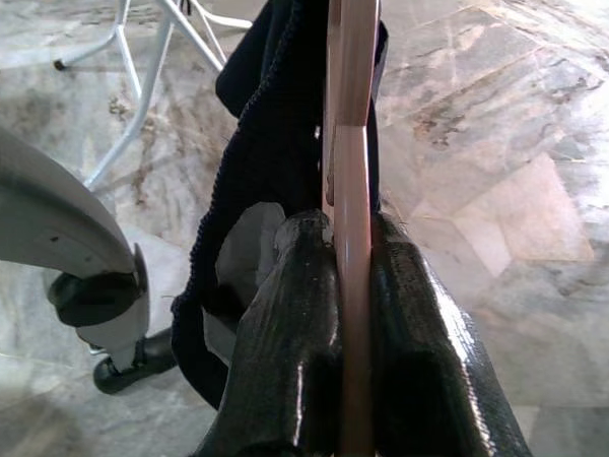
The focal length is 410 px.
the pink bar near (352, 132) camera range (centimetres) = 8
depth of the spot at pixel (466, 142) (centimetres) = 108
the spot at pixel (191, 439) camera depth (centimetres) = 68
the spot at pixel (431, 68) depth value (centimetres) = 125
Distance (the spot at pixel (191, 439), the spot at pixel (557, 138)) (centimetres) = 115
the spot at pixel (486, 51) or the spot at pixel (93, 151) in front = spot at pixel (93, 151)
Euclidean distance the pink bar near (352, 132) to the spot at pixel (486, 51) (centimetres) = 148
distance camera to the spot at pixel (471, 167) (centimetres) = 104
